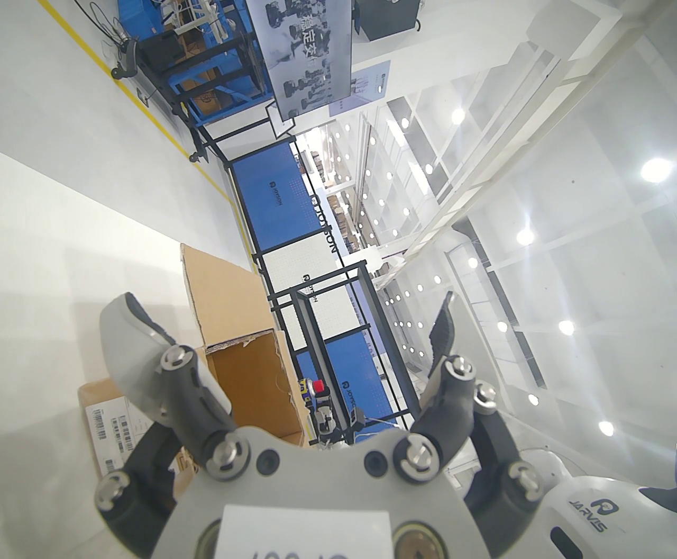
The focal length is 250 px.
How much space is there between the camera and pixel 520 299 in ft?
15.387

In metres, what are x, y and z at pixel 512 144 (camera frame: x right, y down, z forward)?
(3.202, -2.365, 4.102)

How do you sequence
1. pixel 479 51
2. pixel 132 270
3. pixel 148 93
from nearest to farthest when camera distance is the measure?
pixel 132 270 < pixel 148 93 < pixel 479 51

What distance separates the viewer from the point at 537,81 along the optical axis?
378.7 cm

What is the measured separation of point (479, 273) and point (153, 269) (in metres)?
6.078

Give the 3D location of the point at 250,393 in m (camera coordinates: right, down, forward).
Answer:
(-0.157, 0.237, 0.546)

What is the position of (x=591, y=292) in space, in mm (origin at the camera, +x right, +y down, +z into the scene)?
(4472, 134, 3940)

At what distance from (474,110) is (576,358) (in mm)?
4687

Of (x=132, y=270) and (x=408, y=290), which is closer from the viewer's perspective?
(x=132, y=270)

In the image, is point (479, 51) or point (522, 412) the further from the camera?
point (522, 412)

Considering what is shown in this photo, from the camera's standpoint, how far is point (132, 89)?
1.856m

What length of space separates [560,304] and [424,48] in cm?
452.5

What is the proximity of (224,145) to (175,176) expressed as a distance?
5.722 feet

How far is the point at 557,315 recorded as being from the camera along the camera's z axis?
4237 millimetres

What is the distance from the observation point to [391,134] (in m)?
4.686

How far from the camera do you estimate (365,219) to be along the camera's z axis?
5.616 metres

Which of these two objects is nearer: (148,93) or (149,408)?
(149,408)

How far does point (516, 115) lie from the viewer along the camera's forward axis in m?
3.936

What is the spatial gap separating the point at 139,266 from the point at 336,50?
271.9 cm

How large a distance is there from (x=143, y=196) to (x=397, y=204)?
196.52 inches

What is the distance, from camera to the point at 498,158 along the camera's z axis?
4.152m

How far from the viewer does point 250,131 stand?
3487mm

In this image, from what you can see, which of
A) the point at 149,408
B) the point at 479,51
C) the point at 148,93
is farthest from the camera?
the point at 479,51
